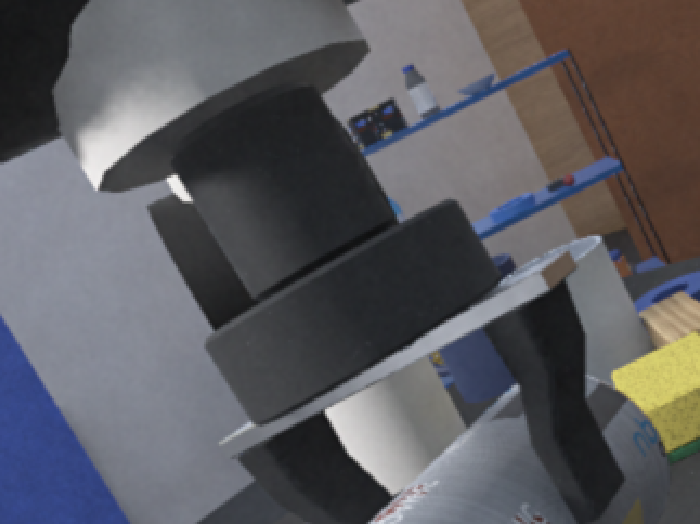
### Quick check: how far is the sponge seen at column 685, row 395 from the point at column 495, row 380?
approximately 12.2 inches

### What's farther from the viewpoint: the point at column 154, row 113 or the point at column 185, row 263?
the point at column 185, row 263

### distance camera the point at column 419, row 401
approximately 25.6 inches

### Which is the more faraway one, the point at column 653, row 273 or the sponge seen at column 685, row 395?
the point at column 653, row 273

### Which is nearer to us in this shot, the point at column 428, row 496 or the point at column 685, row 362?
the point at column 428, row 496

